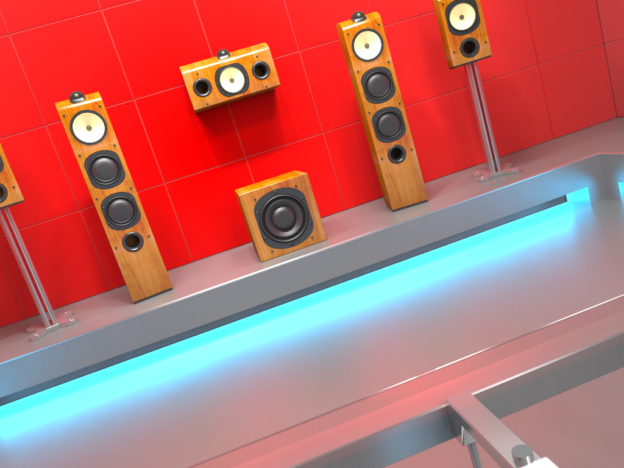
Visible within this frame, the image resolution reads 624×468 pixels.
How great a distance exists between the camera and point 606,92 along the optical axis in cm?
365

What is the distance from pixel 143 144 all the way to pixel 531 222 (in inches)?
86.5

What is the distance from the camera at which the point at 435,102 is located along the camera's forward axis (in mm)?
3424

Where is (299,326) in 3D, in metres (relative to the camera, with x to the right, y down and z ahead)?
(-0.06, 0.42, 2.43)

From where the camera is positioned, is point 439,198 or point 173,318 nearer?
point 173,318

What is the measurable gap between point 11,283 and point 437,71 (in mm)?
2840

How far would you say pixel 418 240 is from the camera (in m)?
2.69

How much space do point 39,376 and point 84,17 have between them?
190cm

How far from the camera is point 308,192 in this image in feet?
8.94

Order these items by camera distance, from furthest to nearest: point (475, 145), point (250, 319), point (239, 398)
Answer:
1. point (475, 145)
2. point (250, 319)
3. point (239, 398)

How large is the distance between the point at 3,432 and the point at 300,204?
165cm

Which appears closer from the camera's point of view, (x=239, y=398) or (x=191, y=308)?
(x=239, y=398)

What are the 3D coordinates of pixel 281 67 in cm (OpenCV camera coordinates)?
(-18, -99, 320)

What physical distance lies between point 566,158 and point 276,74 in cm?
165

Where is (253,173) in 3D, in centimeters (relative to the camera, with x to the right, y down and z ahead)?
(-36, -37, 327)

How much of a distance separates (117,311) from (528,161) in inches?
94.9

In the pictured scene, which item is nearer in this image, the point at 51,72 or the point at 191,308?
the point at 191,308

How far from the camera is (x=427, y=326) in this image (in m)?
2.04

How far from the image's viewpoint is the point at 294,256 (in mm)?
2646

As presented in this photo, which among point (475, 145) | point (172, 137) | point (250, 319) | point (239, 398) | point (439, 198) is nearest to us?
point (239, 398)

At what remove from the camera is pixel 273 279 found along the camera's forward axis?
8.45 ft

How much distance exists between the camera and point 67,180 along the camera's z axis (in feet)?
10.1

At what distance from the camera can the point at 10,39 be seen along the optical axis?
290 cm
